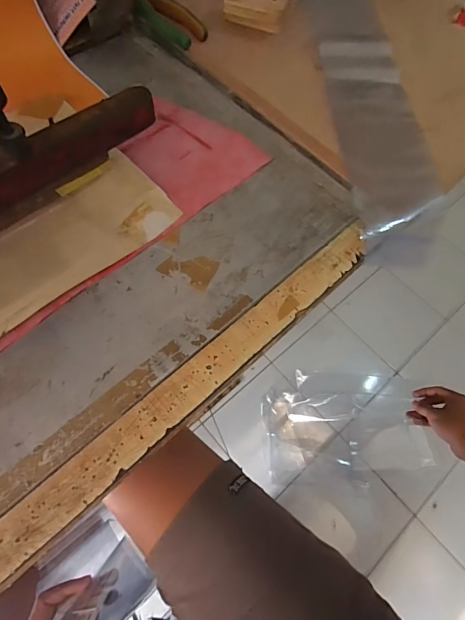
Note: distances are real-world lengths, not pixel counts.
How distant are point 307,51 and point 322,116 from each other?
0.375ft

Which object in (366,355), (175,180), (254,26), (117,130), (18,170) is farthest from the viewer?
(366,355)

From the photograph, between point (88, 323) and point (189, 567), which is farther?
point (189, 567)

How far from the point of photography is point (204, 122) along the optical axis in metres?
0.434

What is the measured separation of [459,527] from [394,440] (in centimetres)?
28.0

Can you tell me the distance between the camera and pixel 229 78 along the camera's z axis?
46.7cm

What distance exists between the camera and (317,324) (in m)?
1.279

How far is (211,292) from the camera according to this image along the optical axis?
0.342 metres

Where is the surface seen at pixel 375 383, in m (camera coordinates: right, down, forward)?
(0.462, 0.238, 1.217)

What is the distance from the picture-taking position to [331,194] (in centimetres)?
40.3

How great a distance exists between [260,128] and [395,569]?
3.869 feet

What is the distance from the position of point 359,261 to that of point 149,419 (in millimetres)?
246

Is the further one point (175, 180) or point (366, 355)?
point (366, 355)

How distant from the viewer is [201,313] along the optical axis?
33.2cm

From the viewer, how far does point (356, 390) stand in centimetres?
120.9

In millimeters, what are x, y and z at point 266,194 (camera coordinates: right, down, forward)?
(35, -121, 395)

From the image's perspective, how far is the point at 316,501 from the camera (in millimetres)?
1091

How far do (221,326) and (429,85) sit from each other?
0.456m

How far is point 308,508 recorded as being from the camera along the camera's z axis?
3.553 feet

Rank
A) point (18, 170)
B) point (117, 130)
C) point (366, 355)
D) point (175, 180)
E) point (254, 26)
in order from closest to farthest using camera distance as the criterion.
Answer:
1. point (18, 170)
2. point (117, 130)
3. point (175, 180)
4. point (254, 26)
5. point (366, 355)

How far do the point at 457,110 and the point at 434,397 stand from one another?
46.1 centimetres

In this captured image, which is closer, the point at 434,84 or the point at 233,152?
the point at 233,152

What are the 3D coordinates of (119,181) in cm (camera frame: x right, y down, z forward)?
(-11.6, -13.2, 38.6)
